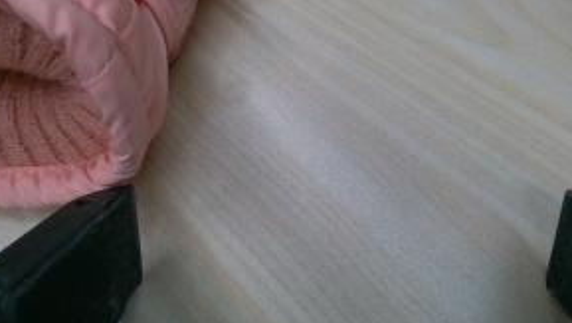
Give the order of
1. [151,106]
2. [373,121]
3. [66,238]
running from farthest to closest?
[373,121] → [151,106] → [66,238]

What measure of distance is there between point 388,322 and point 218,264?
0.040 m

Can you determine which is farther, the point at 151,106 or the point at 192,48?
the point at 192,48

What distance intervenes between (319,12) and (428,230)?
0.076m

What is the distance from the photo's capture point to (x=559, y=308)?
92 mm

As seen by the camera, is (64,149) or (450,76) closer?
(64,149)

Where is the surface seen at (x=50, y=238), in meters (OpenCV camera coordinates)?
(-0.034, 0.011, 0.063)

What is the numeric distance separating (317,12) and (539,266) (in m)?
0.095

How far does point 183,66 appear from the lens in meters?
0.128

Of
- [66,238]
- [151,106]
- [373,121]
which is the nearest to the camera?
[66,238]

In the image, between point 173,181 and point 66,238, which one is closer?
point 66,238

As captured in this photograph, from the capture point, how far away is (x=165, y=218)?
105 millimetres

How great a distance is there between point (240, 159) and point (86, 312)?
5.6 centimetres

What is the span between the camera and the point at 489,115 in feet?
0.382

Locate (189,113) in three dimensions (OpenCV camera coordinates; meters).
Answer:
(-0.027, -0.013, 0.120)

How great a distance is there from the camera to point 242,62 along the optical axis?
0.128 meters

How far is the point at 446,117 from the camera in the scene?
0.383ft

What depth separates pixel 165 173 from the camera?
0.111 metres

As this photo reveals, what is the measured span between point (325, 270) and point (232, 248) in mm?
22

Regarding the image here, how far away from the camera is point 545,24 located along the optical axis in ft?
0.433

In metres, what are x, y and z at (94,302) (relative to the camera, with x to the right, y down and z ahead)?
(-0.030, 0.022, 0.068)

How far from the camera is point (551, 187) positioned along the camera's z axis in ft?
0.348

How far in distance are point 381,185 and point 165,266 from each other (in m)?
0.055
